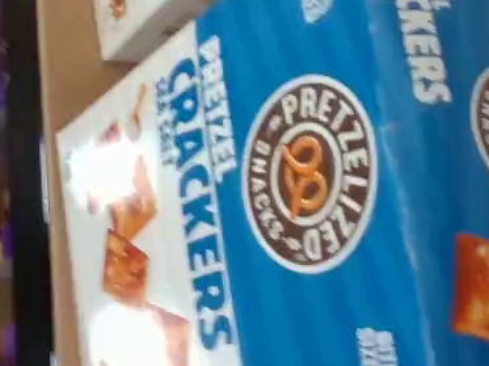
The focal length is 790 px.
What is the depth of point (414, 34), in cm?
20.8
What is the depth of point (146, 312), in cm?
30.6
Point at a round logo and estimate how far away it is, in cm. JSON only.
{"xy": [311, 148], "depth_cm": 22.7}
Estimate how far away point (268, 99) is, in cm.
24.4
